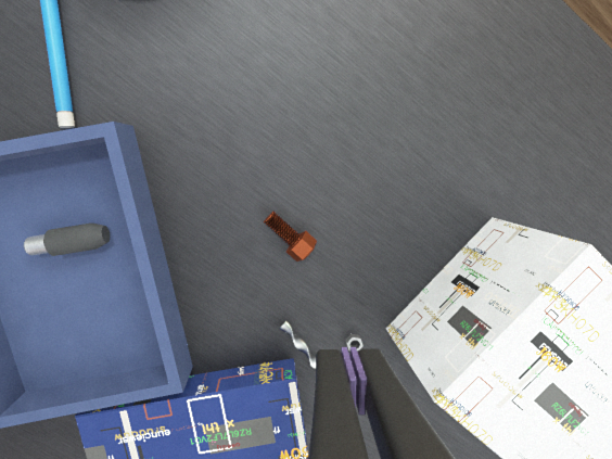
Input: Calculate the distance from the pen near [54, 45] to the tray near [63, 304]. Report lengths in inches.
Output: 5.9
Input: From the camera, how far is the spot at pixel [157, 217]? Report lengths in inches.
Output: 8.8
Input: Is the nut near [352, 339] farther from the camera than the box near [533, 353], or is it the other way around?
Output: nut
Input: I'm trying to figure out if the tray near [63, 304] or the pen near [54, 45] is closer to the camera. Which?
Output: pen
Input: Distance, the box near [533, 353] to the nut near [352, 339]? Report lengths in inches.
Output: 4.0
